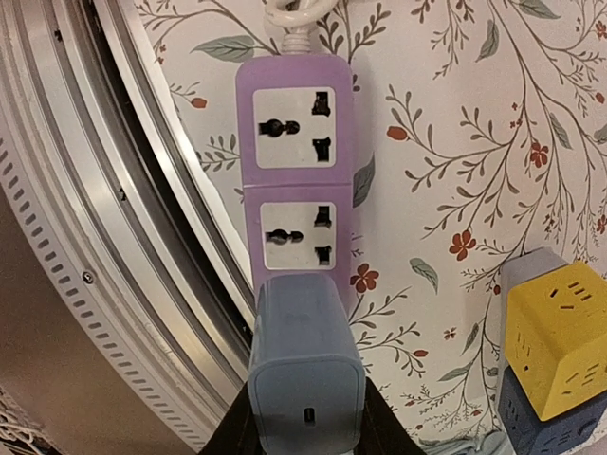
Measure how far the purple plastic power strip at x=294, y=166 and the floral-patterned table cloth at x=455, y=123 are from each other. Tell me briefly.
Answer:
Approximately 0.090 meters.
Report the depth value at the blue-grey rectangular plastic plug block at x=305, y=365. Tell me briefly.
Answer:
Somewhere near 0.066 meters.
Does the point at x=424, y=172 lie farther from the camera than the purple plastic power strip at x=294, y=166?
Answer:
yes
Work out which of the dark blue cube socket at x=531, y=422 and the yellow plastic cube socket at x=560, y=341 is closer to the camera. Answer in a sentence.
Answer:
The yellow plastic cube socket is the nearer one.
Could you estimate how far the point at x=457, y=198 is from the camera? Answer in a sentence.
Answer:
It's 0.168 meters away.
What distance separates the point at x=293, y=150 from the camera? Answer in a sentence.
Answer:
I'd estimate 0.134 meters.
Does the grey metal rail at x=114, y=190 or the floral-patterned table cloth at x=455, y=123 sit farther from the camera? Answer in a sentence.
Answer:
It would be the grey metal rail.
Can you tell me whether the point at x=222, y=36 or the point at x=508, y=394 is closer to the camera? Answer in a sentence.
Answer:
The point at x=222, y=36 is nearer.
